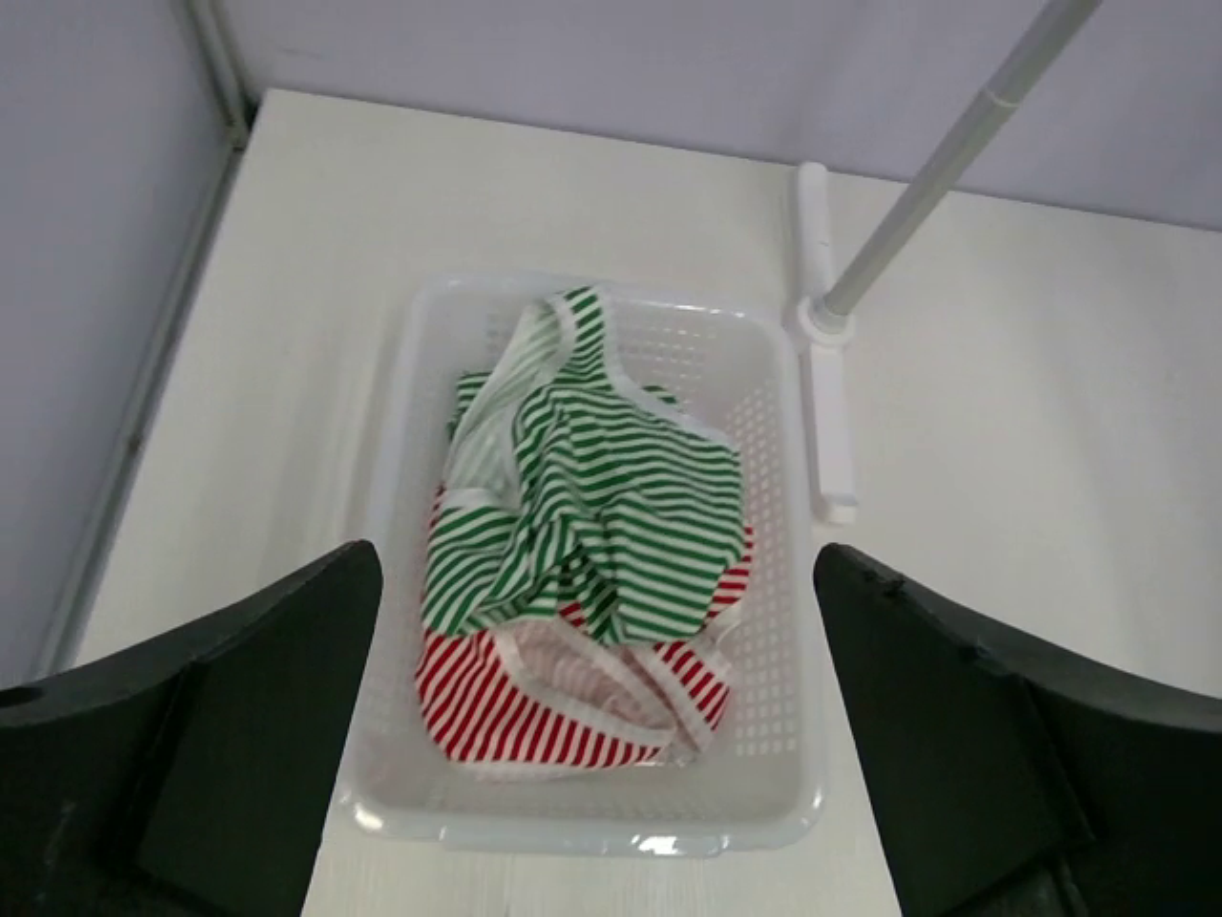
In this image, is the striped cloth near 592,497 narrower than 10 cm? Nope
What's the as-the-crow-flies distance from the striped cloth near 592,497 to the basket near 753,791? Around 19.1 cm
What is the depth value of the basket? Around 42.1 cm
